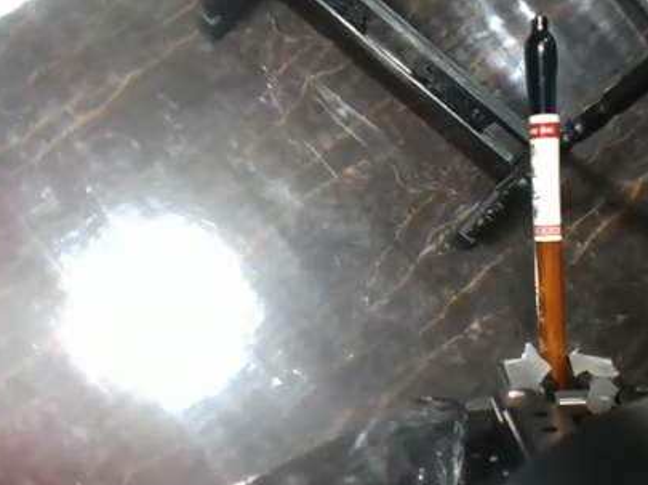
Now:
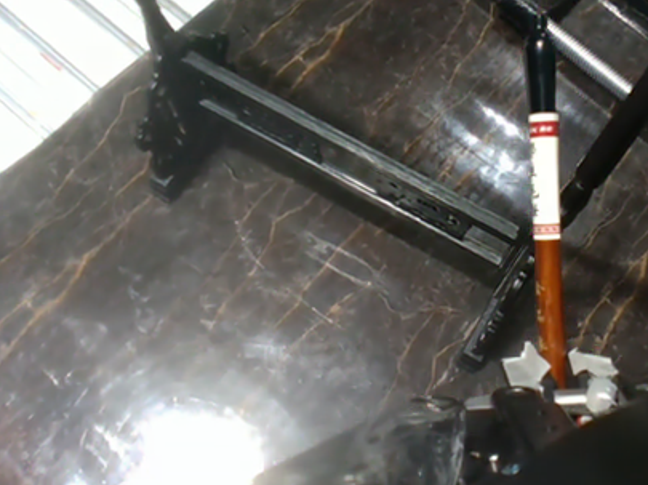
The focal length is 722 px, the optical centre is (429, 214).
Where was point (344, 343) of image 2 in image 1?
[353, 203]
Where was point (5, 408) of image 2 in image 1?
[40, 199]
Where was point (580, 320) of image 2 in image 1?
[568, 225]
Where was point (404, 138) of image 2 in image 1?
[443, 23]
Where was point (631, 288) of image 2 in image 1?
[620, 206]
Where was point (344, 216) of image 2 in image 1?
[374, 88]
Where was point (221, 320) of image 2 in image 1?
[246, 160]
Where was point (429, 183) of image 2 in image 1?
[463, 75]
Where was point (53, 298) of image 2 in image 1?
[93, 109]
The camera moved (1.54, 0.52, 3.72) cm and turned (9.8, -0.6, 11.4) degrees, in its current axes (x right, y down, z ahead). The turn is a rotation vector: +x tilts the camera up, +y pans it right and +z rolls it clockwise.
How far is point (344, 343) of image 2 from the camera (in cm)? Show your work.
Same point in image 1: (353, 203)
Lens distortion: small
Without the rotation = (353, 203) rotated by (-9.8, 0.6, -11.4) degrees = (371, 341)
Parallax in x = 371 - 344 = 27 px
Pixels from centre = 371 - 429 = -58 px
Depth = (focal length × move right - pixels from centre × move ahead) / parallax = (722 × 1.54 - (-58) × 3.72) / 27 = (1111.88 - (-215.76)) / 27 = 1327.64 / 27 = 49.2 cm
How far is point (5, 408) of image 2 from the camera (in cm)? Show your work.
Same point in image 1: (40, 199)
Lens distortion: small
Without the rotation = (40, 199) rotated by (-9.8, 0.6, -11.4) degrees = (59, 400)
Parallax in x = 59 - 5 = 54 px
Pixels from centre = 59 - 429 = -370 px
Depth = (focal length × move right - pixels from centre × move ahead) / parallax = (722 × 1.54 - (-370) × 3.72) / 54 = (1111.88 - (-1376.4)) / 54 = 2488.28 / 54 = 46.1 cm
